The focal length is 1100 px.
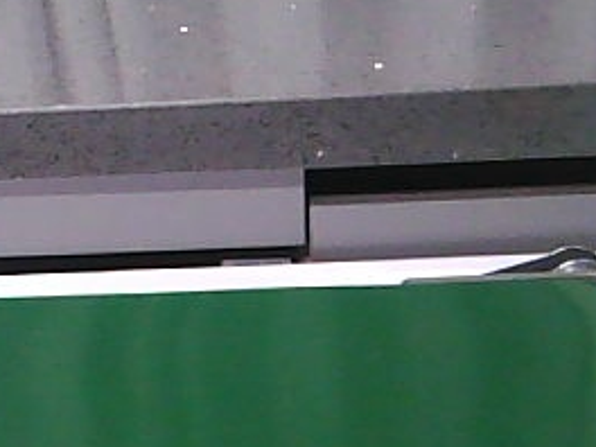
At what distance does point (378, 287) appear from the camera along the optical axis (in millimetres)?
418

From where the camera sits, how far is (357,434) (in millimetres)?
329

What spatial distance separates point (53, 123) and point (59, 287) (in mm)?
88

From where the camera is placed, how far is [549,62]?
59.6 cm

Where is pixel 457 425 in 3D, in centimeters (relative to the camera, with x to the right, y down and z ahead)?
(4.8, 6.1, 33.3)

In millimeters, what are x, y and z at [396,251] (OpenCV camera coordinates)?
(53, 16, 608)

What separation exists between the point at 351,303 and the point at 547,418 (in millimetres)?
96

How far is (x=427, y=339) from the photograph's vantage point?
1.253ft

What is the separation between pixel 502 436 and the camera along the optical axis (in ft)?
1.07

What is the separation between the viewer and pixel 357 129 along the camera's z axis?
0.57m

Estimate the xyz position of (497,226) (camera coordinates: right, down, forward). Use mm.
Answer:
(105, 3, 603)

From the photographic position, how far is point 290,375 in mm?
362

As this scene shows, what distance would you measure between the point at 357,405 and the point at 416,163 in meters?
0.25

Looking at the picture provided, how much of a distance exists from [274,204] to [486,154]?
112 millimetres

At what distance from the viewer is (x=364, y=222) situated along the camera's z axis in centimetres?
60.2

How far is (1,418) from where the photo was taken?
13.45 inches

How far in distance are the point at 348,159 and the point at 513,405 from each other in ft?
0.82

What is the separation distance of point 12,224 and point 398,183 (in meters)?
0.21
